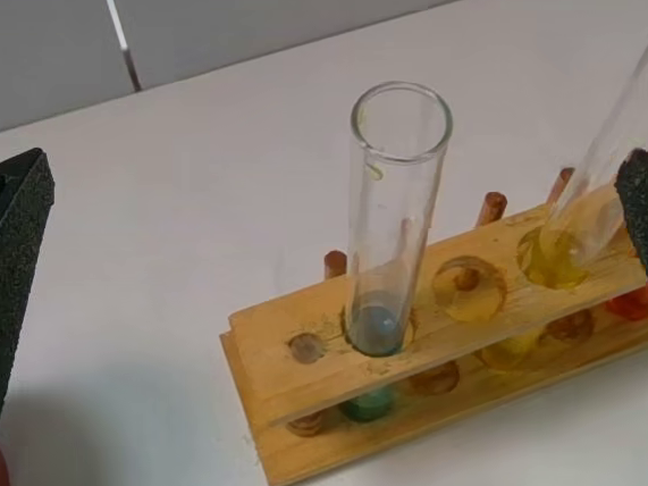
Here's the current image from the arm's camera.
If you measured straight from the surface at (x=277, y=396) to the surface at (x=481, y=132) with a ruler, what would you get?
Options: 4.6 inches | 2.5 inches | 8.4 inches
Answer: 8.4 inches
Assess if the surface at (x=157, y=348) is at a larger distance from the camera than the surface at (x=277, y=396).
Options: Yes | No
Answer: Yes
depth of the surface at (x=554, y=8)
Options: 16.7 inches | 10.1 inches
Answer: 16.7 inches
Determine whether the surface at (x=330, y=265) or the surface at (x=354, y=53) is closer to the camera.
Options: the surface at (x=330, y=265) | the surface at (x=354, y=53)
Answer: the surface at (x=330, y=265)
